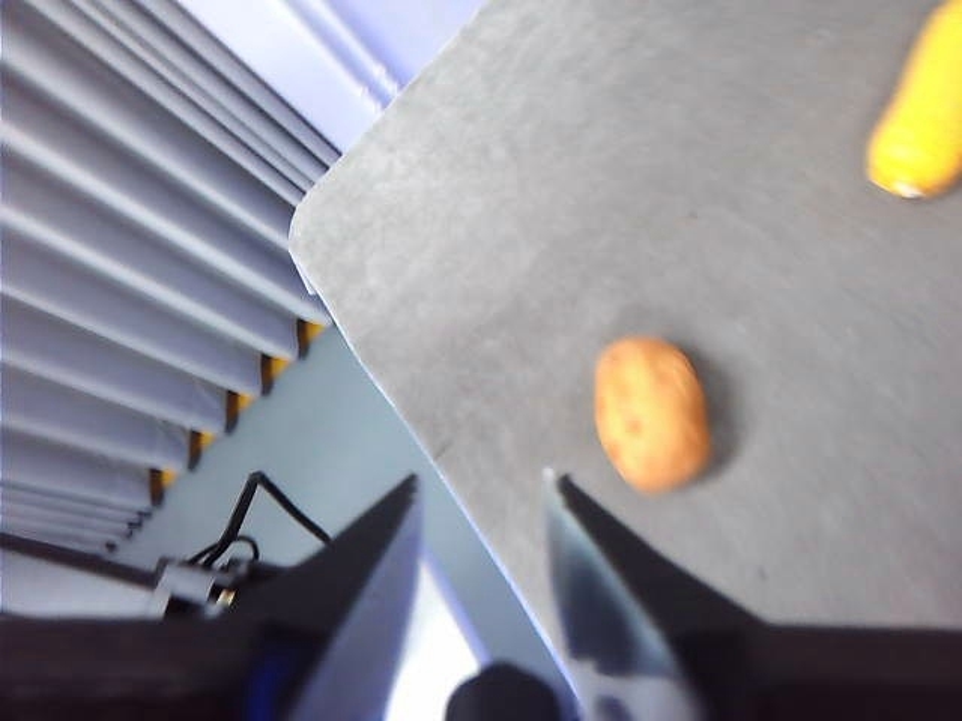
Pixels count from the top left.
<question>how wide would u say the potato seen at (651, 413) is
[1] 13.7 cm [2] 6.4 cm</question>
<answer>2</answer>
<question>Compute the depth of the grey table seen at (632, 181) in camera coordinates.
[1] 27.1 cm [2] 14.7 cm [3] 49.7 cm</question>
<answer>3</answer>
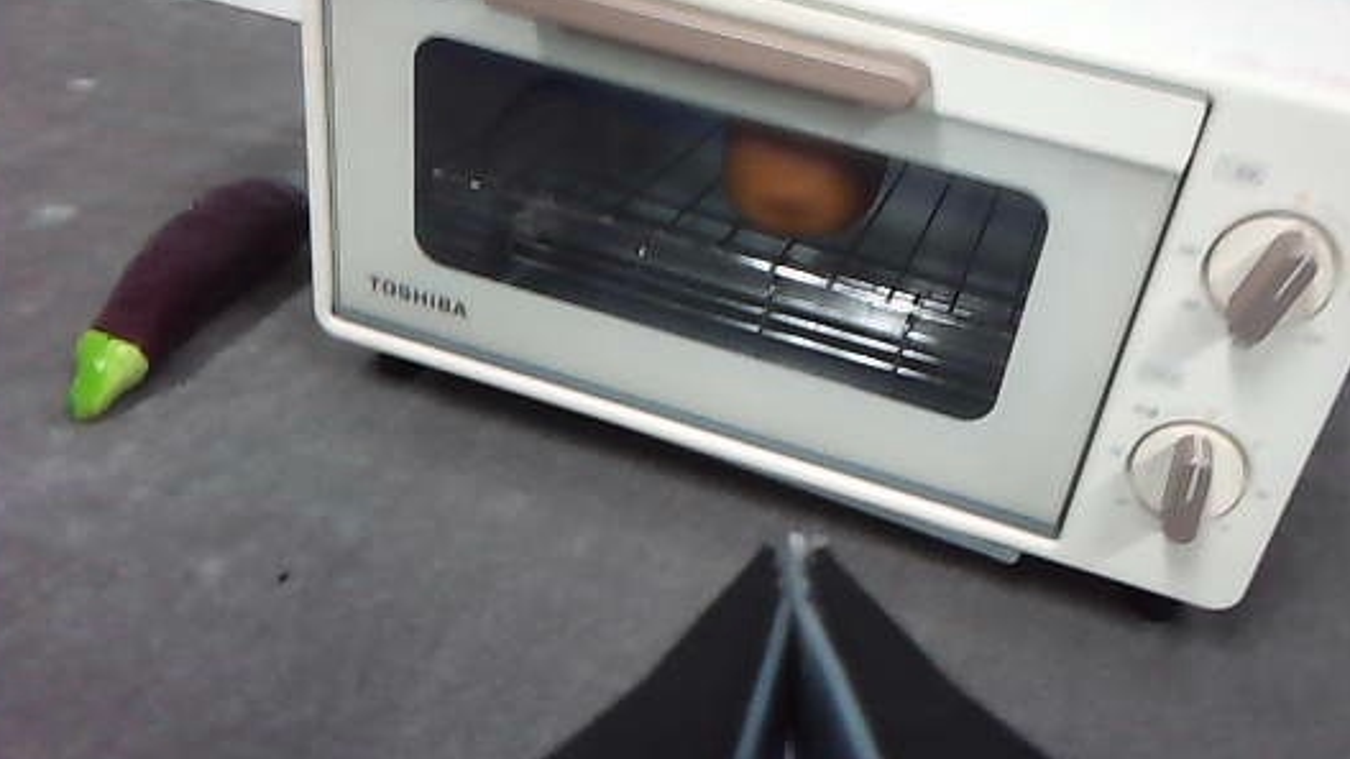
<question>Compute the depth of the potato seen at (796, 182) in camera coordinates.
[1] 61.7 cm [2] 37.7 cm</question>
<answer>2</answer>
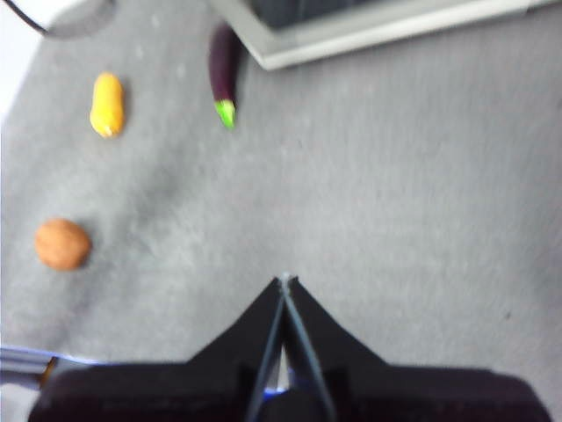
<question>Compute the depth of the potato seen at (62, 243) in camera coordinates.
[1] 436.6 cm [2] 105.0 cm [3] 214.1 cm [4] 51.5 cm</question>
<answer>4</answer>
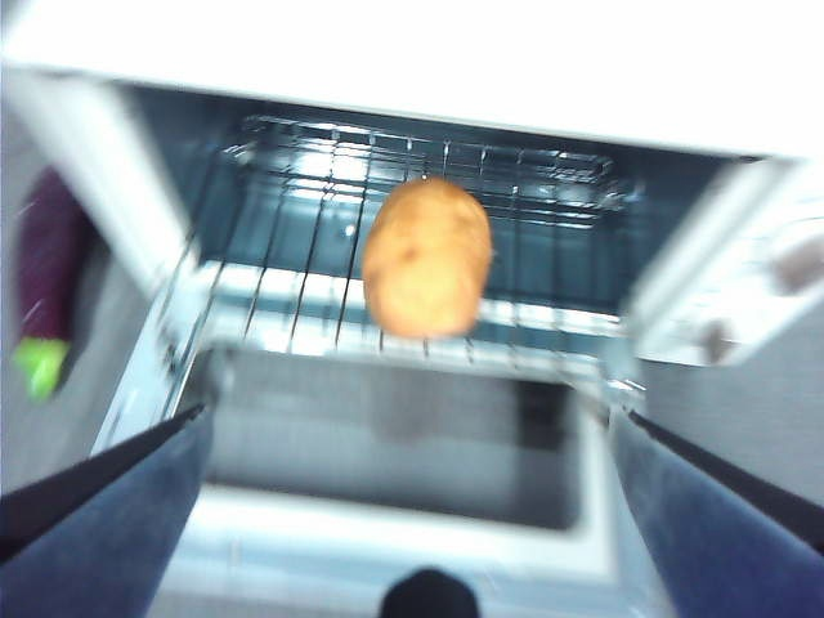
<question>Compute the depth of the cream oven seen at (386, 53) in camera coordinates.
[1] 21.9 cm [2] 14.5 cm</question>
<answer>1</answer>
